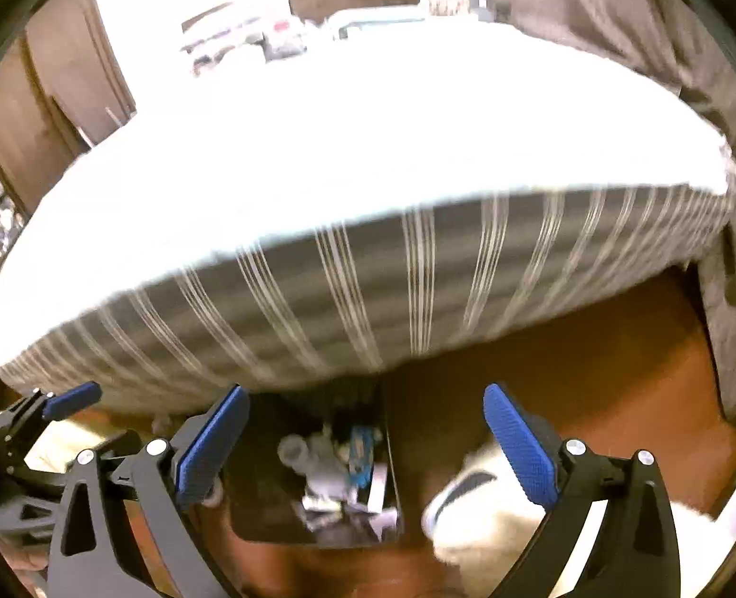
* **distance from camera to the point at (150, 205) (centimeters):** 11.8
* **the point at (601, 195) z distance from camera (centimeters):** 12.7
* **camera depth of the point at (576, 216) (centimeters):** 13.8
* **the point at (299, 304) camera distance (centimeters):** 15.5
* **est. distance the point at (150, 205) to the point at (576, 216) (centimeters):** 24.0
